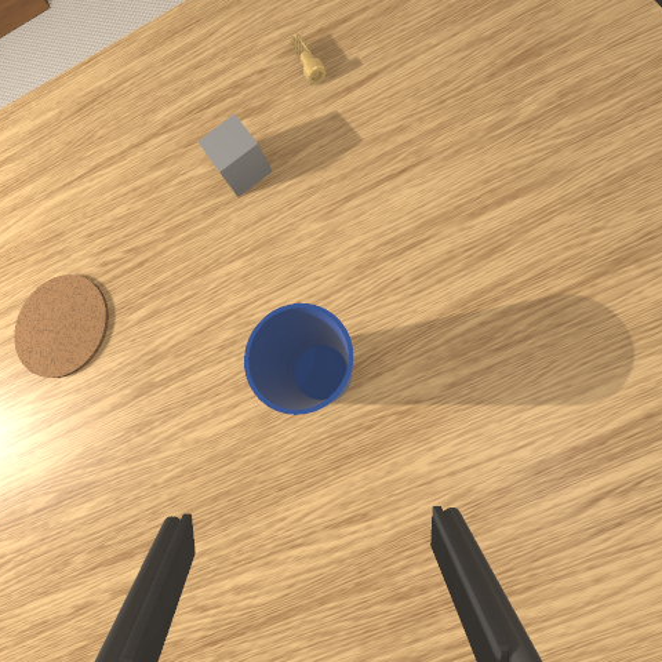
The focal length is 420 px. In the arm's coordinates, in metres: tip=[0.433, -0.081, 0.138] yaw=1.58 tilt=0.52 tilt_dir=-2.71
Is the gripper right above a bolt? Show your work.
Bolt: at (311, 64)
Going straight down, the gripper lands at: (377, 460)
Offset right in the image ≈ -0.038 m
Offset up in the image ≈ 0.340 m
Image right, in the arm's axes = (cos(yaw), sin(yaw)) = (cos(1.58), sin(1.58)) = (-0.009, 1.000)
Image up, in the arm's axes = (-sin(yaw), cos(yaw)) = (-1.000, -0.009)
Move = offset right × image right + offset up × image up = -0.038 × (-0.009, 1.000) + 0.340 × (-1.000, -0.009) = (-0.340, -0.041) m
New position = tip + move = (0.433, -0.081) + (-0.340, -0.041) = (0.093, -0.122) m
Length of the move = √((-0.340)² + (-0.041)²) = 0.342 m
Lined up (within 0.02 m)? 0.342 ≥ 0.02, so no
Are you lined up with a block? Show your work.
Block: at (236, 155)
Going straight down, the gripper lands at: (377, 460)
Offset right in the image ≈ -0.098 m
Offset up in the image ≈ 0.244 m
Image right, in the arm's axes = (cos(yaw), sin(yaw)) = (cos(1.58), sin(1.58)) = (-0.009, 1.000)
Image up, in the arm's axes = (-sin(yaw), cos(yaw)) = (-1.000, -0.009)
Move = offset right × image right + offset up × image up = -0.098 × (-0.009, 1.000) + 0.244 × (-1.000, -0.009) = (-0.243, -0.100) m
New position = tip + move = (0.433, -0.081) + (-0.243, -0.100) = (0.190, -0.181) m
Length of the move = √((-0.243)² + (-0.100)²) = 0.263 m
Lined up (within 0.02 m)? 0.263 ≥ 0.02, so no
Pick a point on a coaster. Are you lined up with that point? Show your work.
Coaster: at (61, 326)
Going straight down, the gripper lands at: (377, 460)
Offset right in the image ≈ -0.281 m
Offset up in the image ≈ 0.122 m
Image right, in the arm's axes = (cos(yaw), sin(yaw)) = (cos(1.58), sin(1.58)) = (-0.009, 1.000)
Image up, in the arm's axes = (-sin(yaw), cos(yaw)) = (-1.000, -0.009)
Move = offset right × image right + offset up × image up = -0.281 × (-0.009, 1.000) + 0.122 × (-1.000, -0.009) = (-0.119, -0.282) m
New position = tip + move = (0.433, -0.081) + (-0.119, -0.282) = (0.314, -0.363) m
Length of the move = √((-0.119)² + (-0.282)²) = 0.306 m
Lined up (within 0.02 m)? 0.306 ≥ 0.02, so no
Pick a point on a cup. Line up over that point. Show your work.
Cup: at (298, 359)
Going straight down, the gripper lands at: (377, 460)
Offset right in the image ≈ -0.057 m
Offset up in the image ≈ 0.078 m
Image right, in the arm's axes = (cos(yaw), sin(yaw)) = (cos(1.58), sin(1.58)) = (-0.009, 1.000)
Image up, in the arm's axes = (-sin(yaw), cos(yaw)) = (-1.000, -0.009)
Move = offset right × image right + offset up × image up = -0.057 × (-0.009, 1.000) + 0.078 × (-1.000, -0.009) = (-0.077, -0.058) m
New position = tip + move = (0.433, -0.081) + (-0.077, -0.058) = (0.356, -0.139) m
Length of the move = √((-0.077)² + (-0.058)²) = 0.096 m
Lined up before moving (within 0.02 m)? 0.096 ≥ 0.02, so no
